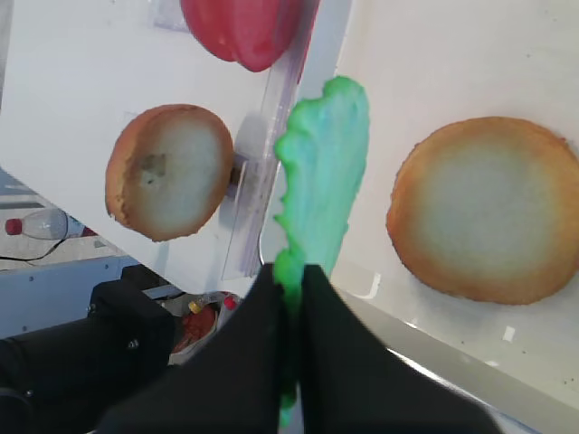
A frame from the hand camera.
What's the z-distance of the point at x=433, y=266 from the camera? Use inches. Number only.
9.4
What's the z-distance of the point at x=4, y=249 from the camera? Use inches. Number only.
45.5
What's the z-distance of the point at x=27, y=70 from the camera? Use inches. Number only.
20.4
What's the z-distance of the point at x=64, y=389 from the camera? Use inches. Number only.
13.1
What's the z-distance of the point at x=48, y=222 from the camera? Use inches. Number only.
35.1
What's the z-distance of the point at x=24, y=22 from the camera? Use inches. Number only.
20.5
